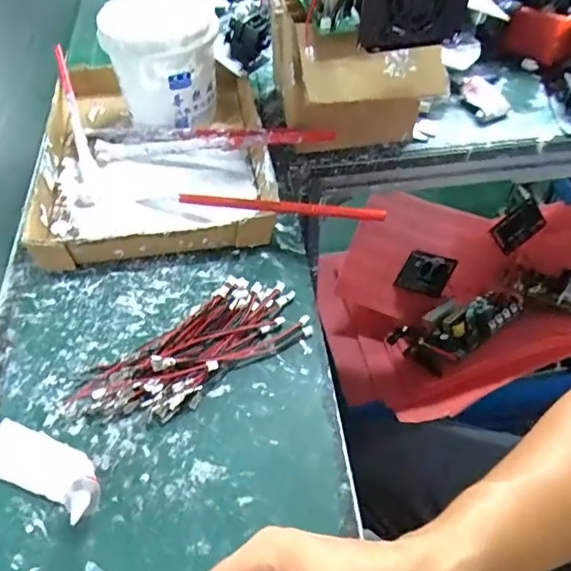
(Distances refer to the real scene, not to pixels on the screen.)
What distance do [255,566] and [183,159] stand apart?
18.23 inches

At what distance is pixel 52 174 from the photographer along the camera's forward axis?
545 mm

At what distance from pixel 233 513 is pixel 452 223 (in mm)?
884

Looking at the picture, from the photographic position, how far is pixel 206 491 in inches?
13.43

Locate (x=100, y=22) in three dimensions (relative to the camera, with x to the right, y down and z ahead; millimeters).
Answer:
(-197, -280, 530)

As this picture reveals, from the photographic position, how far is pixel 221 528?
0.326 m

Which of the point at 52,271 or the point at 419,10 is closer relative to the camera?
the point at 419,10

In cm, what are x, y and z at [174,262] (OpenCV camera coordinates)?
(-10.7, -2.2, 47.8)

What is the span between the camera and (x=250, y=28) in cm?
64.0

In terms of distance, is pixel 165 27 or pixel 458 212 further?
pixel 458 212

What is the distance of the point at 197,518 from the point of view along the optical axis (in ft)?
1.081

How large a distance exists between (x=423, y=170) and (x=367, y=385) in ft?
1.480

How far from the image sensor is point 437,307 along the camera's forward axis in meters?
0.941

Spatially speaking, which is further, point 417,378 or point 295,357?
point 417,378

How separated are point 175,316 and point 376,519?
0.327m

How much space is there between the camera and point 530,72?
67.3 centimetres

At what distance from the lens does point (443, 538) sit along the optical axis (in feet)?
0.840

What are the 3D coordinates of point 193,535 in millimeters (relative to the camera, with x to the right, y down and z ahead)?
(-61, 166, 323)

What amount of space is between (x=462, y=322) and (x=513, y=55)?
0.429 metres

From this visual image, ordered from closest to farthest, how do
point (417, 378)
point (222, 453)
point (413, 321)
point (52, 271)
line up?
point (222, 453), point (52, 271), point (417, 378), point (413, 321)

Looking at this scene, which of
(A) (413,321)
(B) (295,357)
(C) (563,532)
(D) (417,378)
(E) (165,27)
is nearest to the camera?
(C) (563,532)

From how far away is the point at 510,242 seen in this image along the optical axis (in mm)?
995

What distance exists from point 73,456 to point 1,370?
0.112 meters
